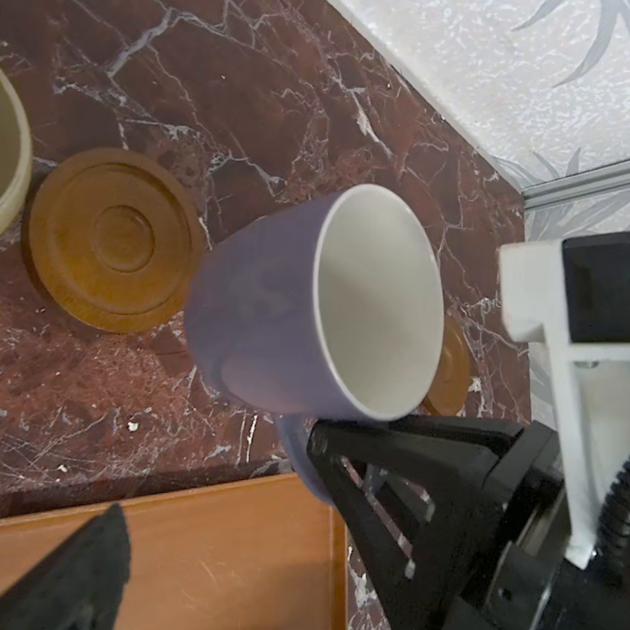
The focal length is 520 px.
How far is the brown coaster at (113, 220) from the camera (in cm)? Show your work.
Physical size ≈ 10.7 cm
Edges: (81, 321), (145, 156)
Size in pixels = √((145 - 81)² + (321 - 156)²) = 177 px
Distance = focal length × physical size / size in pixels = 520 × 10.7 / 177 = 31.4 cm
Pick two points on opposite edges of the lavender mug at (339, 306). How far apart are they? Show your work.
Physical size ≈ 10.6 cm
Edges: (241, 401), (421, 227)
Size in pixels = √((421 - 241)² + (401 - 227)²) = 250 px
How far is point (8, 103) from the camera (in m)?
0.209
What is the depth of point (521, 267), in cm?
16.5
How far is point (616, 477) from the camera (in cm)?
15.5
